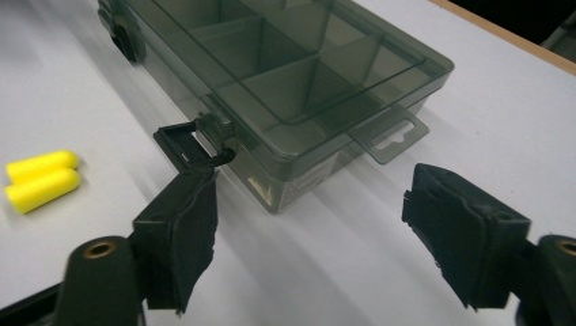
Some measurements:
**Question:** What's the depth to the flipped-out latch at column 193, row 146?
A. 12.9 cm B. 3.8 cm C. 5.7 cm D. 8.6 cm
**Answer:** A

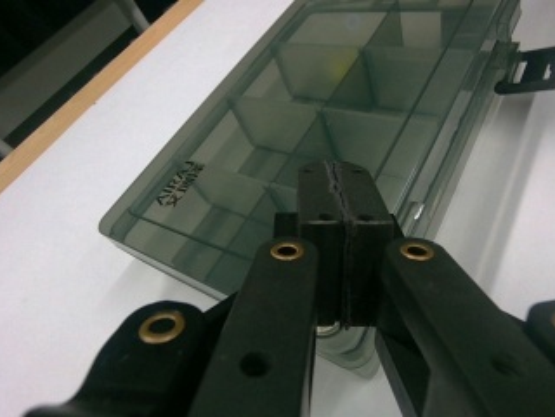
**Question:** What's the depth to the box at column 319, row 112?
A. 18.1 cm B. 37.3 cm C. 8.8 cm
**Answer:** A

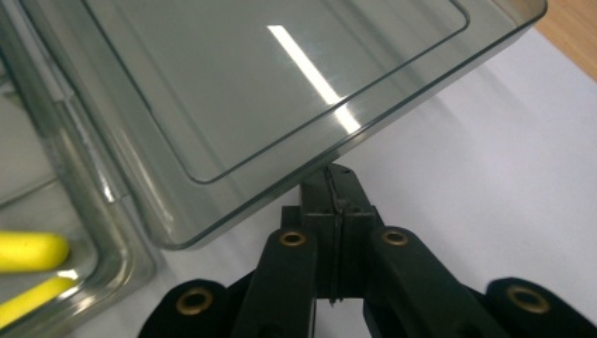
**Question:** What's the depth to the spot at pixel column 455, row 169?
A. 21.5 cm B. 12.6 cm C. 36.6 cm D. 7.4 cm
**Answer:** B

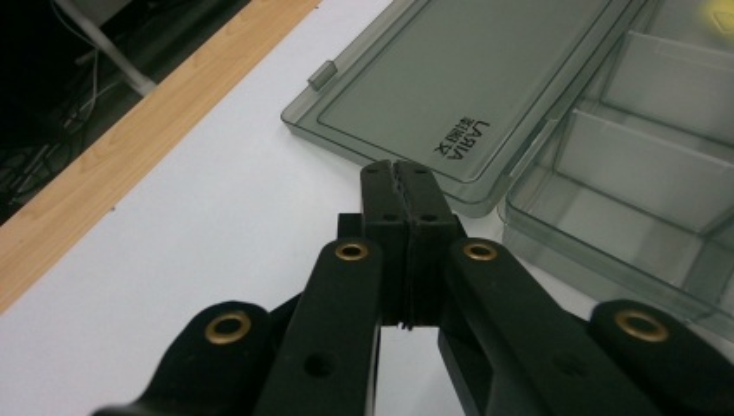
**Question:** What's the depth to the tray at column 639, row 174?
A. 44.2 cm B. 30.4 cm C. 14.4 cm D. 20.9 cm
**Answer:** C

